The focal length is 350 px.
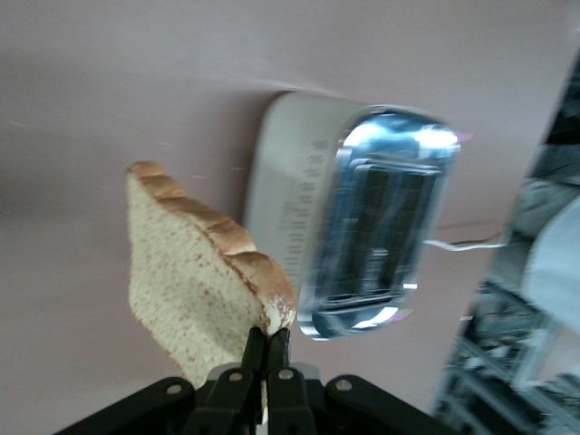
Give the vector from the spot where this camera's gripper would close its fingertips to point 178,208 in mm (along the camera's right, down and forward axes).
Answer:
(-47, -65, 15)

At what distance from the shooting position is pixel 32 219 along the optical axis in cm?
36.1

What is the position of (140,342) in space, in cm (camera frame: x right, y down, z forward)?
(-20.8, 16.8, 47.5)

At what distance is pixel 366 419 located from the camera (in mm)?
95

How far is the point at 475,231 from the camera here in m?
0.764

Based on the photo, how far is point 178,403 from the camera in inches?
4.09

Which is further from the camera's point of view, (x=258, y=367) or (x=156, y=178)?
(x=156, y=178)

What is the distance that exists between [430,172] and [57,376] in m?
0.508

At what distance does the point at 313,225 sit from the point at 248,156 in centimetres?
16.6

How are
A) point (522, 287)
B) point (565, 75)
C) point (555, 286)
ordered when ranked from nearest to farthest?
point (565, 75), point (555, 286), point (522, 287)

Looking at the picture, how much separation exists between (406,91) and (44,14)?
0.449 m

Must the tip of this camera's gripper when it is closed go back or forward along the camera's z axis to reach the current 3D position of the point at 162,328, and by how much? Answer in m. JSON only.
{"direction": "forward", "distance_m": 0.034}

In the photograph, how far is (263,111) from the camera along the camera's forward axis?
43.4 centimetres

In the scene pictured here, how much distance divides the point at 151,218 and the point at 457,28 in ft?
1.815

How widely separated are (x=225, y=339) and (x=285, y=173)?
0.237 meters

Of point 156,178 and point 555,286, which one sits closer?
point 156,178

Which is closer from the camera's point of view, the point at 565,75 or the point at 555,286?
the point at 565,75

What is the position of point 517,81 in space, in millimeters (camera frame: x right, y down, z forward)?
(413, -253, 638)

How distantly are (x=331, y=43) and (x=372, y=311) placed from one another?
13.06 inches

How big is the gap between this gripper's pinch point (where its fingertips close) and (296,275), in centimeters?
18.5

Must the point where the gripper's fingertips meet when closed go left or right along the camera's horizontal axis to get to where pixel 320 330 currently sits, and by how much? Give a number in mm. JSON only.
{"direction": "right", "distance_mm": 40}

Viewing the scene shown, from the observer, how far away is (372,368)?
0.778 metres

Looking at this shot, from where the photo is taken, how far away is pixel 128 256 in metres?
0.423

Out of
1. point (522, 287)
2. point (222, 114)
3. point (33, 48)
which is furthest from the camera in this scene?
point (522, 287)

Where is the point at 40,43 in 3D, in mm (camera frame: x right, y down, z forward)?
(-227, -157, 313)

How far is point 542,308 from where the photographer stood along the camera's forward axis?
3.636 ft

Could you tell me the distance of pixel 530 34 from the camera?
0.608 m
